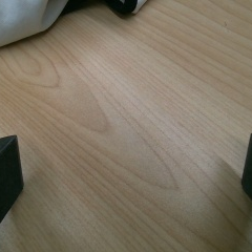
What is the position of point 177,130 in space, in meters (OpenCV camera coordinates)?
(0.024, 0.002, 0.110)

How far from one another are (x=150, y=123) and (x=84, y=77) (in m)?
0.043

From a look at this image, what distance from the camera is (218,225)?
3.65 inches

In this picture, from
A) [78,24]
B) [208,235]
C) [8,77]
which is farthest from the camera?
[78,24]

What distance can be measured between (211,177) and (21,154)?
8.4 cm

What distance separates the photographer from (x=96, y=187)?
0.314 ft

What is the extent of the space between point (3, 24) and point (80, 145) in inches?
2.98

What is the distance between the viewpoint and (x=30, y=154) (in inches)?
3.94

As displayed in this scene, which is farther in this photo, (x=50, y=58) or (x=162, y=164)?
(x=50, y=58)

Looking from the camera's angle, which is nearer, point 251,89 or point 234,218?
point 234,218

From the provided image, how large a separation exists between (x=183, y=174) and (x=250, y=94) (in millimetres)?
58

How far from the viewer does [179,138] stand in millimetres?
109

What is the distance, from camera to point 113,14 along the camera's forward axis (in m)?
0.145

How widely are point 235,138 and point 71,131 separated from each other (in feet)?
0.253

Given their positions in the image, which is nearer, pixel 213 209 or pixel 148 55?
pixel 213 209

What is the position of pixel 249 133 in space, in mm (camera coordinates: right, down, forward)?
(58, 4, 112)

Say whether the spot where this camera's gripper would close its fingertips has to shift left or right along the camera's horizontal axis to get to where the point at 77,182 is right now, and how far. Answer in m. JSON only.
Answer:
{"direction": "left", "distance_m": 0.022}

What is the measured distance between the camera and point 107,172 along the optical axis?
9.9cm

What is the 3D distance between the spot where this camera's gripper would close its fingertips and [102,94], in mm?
26

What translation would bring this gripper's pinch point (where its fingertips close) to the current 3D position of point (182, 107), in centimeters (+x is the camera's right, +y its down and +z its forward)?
(2.7, -1.6, 0.4)

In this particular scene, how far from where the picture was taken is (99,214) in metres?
0.091

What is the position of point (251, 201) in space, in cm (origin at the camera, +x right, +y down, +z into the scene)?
(5.2, 3.1, 9.8)

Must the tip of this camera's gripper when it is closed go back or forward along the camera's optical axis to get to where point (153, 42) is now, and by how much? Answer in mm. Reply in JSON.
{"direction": "forward", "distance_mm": 23}

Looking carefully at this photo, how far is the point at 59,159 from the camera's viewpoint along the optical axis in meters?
0.100

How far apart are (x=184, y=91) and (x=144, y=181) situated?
0.171 feet

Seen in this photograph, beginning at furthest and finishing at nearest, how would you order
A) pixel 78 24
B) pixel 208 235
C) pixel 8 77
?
1. pixel 78 24
2. pixel 8 77
3. pixel 208 235

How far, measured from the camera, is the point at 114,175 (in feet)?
0.323
